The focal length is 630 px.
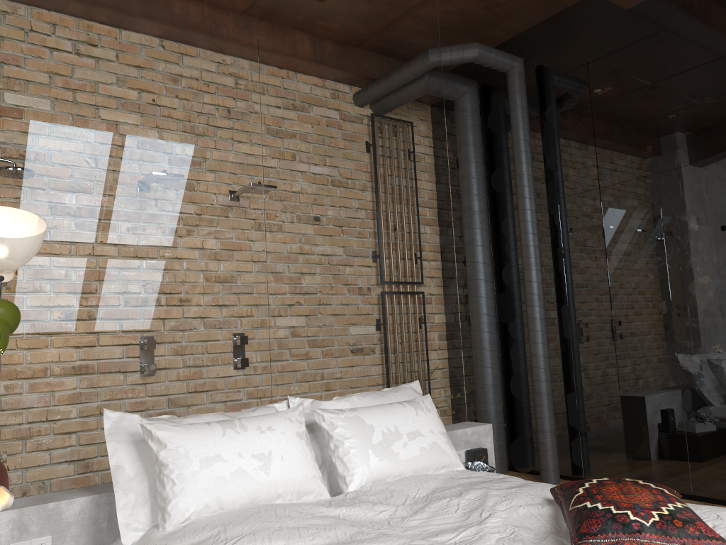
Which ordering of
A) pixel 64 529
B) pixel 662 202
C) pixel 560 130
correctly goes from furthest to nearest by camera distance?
pixel 560 130 → pixel 662 202 → pixel 64 529

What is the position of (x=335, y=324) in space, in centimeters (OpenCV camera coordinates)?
(-15, 29, 353)

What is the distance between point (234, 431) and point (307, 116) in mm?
1874

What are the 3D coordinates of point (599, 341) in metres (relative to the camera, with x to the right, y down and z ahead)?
(1.62, 0.47, 4.30)

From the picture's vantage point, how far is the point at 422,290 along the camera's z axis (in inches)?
156

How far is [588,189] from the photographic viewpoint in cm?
439

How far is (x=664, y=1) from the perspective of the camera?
3.99 m

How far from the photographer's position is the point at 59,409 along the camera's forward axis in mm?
2636

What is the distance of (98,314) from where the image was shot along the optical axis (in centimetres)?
277

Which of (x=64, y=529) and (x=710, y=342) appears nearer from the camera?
(x=64, y=529)

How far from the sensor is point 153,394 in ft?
9.43

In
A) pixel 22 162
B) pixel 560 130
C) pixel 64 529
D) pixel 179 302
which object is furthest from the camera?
pixel 560 130

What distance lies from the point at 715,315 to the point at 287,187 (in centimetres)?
260

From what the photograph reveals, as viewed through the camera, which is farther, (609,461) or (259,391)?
(609,461)

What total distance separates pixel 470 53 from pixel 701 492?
10.4 ft

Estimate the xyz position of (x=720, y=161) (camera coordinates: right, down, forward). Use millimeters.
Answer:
(2102, -652, 3695)

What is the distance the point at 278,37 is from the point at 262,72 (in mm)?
252

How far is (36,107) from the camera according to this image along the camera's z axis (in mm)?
2726

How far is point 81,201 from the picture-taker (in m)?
2.79

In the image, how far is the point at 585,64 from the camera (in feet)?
14.6

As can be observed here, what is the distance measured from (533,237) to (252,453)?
9.13 feet

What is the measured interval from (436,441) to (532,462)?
2005 millimetres

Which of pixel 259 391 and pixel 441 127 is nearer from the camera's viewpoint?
pixel 259 391
